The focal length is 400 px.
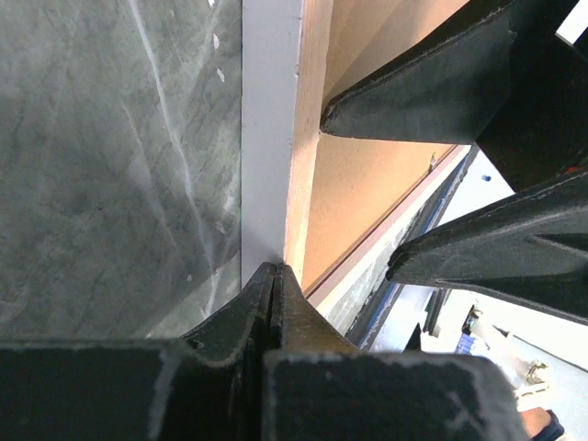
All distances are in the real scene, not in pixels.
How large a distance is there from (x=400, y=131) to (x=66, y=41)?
0.390 ft

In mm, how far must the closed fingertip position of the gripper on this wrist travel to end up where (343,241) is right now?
82

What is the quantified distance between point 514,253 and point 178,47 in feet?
0.335

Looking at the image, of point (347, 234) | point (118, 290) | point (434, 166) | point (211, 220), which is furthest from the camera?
point (434, 166)

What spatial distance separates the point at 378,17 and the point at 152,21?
113 millimetres

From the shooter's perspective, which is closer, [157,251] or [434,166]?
[157,251]

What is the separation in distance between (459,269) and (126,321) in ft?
0.321

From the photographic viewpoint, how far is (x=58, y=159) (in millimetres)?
83

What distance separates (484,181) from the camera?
0.904 m

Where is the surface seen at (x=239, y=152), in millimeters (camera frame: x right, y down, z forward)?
(-18, -23, 132)

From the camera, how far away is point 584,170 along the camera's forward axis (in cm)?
9.6

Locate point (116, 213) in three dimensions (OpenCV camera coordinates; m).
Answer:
(-0.045, -0.002, 0.101)

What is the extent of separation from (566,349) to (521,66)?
2.565 metres

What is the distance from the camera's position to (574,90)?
0.141 metres

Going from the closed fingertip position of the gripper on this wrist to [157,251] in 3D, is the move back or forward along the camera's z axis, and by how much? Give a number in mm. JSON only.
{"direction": "back", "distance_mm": 31}

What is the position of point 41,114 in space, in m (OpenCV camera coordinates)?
(-0.050, -0.021, 0.077)

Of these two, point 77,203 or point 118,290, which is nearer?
point 77,203

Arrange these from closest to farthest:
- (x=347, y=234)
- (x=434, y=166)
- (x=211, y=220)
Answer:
1. (x=211, y=220)
2. (x=347, y=234)
3. (x=434, y=166)

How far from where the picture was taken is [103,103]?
87mm

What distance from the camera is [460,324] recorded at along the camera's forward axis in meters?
1.149

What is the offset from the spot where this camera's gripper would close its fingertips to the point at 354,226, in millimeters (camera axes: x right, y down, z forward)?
(42, -15, 83)

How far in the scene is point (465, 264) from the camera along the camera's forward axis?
4.21 inches

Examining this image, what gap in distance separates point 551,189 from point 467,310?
1169mm

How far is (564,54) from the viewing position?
0.144 meters

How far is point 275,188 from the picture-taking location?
0.133 meters

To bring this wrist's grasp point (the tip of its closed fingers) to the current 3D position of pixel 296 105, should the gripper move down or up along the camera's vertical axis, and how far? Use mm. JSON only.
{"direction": "up", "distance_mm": 52}

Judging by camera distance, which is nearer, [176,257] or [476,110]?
[176,257]
